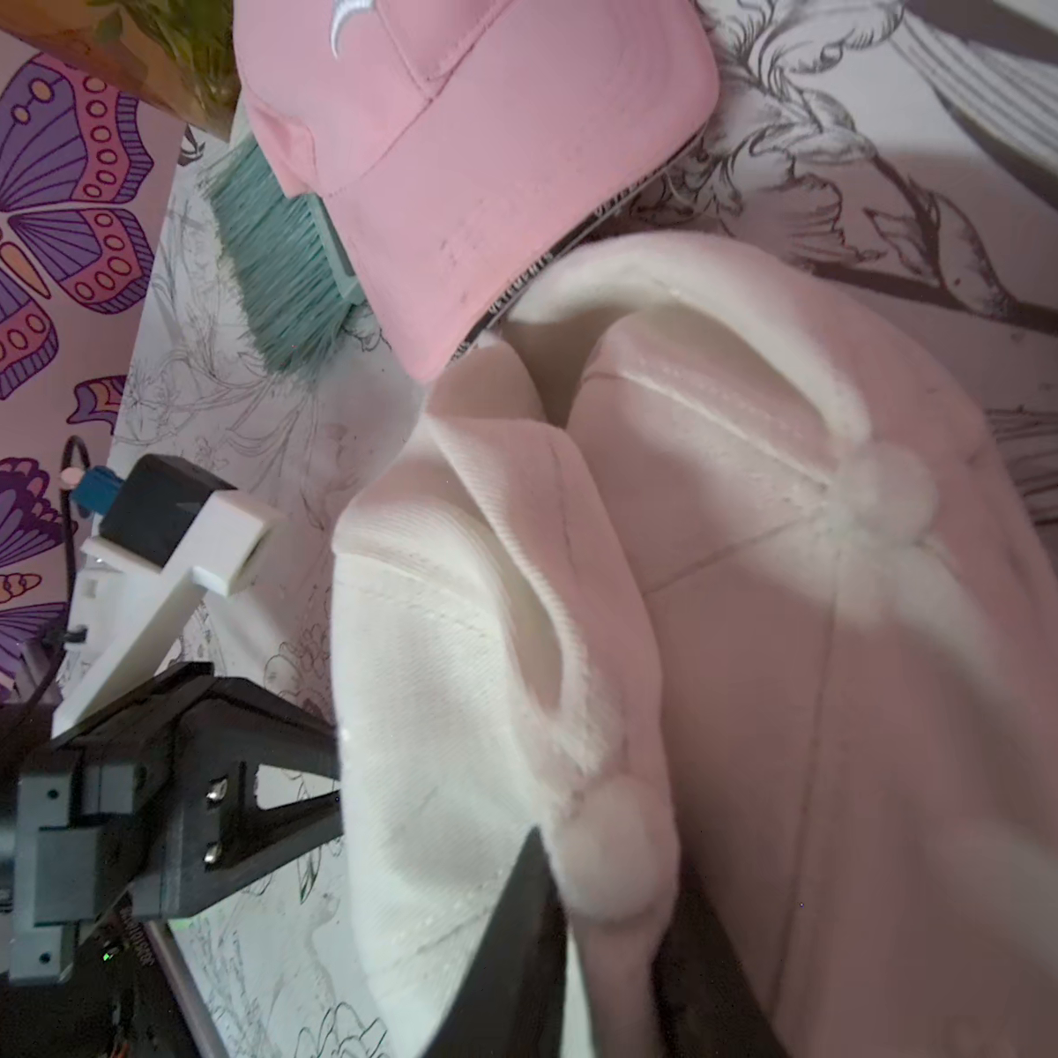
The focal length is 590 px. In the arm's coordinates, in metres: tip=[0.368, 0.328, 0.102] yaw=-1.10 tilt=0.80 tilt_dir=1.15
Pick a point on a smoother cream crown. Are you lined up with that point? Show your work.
Smoother cream crown: at (868, 686)
Going straight down, the gripper lands at: (776, 745)
Gap right in the picture ≈ 0.038 m
Gap up in the picture ≈ 0.026 m
Picture right, in the arm's axes = (cos(yaw), sin(yaw)) = (cos(-1.10), sin(-1.10)) = (0.454, -0.891)
Picture up, in the arm's axes = (-sin(yaw), cos(yaw)) = (0.891, 0.454)
Move = gap right · picture right + gap up · picture up = 0.038 · (0.454, -0.891) + 0.026 · (0.891, 0.454) = (0.040, -0.022) m
New position = tip + move = (0.368, 0.328) + (0.040, -0.022) = (0.408, 0.306) m
Distance to move = √(0.040² + (-0.022)²) = 0.046 m
Lined up (within 0.02 m)? 0.046 ≥ 0.02, so no
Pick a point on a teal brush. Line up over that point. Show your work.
Teal brush: at (281, 248)
Going straight down, the gripper lands at: (776, 745)
Gap right in the picture ≈ -0.233 m
Gap up in the picture ≈ 0.201 m
Picture right, in the arm's axes = (cos(yaw), sin(yaw)) = (cos(-1.10), sin(-1.10)) = (0.454, -0.891)
Picture up, in the arm's axes = (-sin(yaw), cos(yaw)) = (0.891, 0.454)
Move = gap right · picture right + gap up · picture up = -0.233 · (0.454, -0.891) + 0.201 · (0.891, 0.454) = (0.073, 0.299) m
New position = tip + move = (0.368, 0.328) + (0.073, 0.299) = (0.441, 0.627) m
Distance to move = √(0.073² + 0.299²) = 0.308 m
Lined up before moving (within 0.02 m)? 0.308 ≥ 0.02, so no
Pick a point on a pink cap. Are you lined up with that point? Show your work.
Pink cap: at (484, 155)
Going straight down, the gripper lands at: (776, 745)
Gap right in the picture ≈ -0.071 m
Gap up in the picture ≈ 0.167 m
Picture right, in the arm's axes = (cos(yaw), sin(yaw)) = (cos(-1.10), sin(-1.10)) = (0.454, -0.891)
Picture up, in the arm's axes = (-sin(yaw), cos(yaw)) = (0.891, 0.454)
Move = gap right · picture right + gap up · picture up = -0.071 · (0.454, -0.891) + 0.167 · (0.891, 0.454) = (0.117, 0.139) m
New position = tip + move = (0.368, 0.328) + (0.117, 0.139) = (0.485, 0.467) m
Distance to move = √(0.117² + 0.139²) = 0.182 m
Lined up (within 0.02 m)? 0.182 ≥ 0.02, so no
